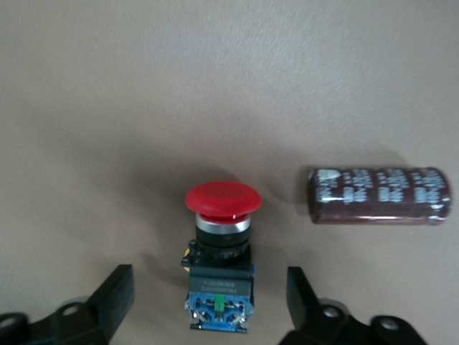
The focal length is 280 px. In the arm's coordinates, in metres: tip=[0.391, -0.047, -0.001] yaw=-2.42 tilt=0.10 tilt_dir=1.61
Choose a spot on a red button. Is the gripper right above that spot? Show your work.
Red button: pixel (221, 251)
Where the gripper would land: (212, 274)
Error right in the picture ≈ 0.008 m
Error up in the picture ≈ 0.025 m
Picture right, in the arm's axes = (cos(yaw), sin(yaw)) = (cos(-2.42), sin(-2.42)) = (-0.751, -0.661)
Picture up, in the arm's axes = (-sin(yaw), cos(yaw)) = (0.661, -0.751)
Move = error right · picture right + error up · picture up = 0.008 · (-0.751, -0.661) + 0.025 · (0.661, -0.751) = (0.011, -0.024) m
Goal = tip + move = (0.391, -0.047) + (0.011, -0.024) = (0.402, -0.071) m
Length of the move = √(0.011² + (-0.024)²) = 0.026 m
Lined up (within 0.02 m)? 0.026 ≥ 0.02, so no
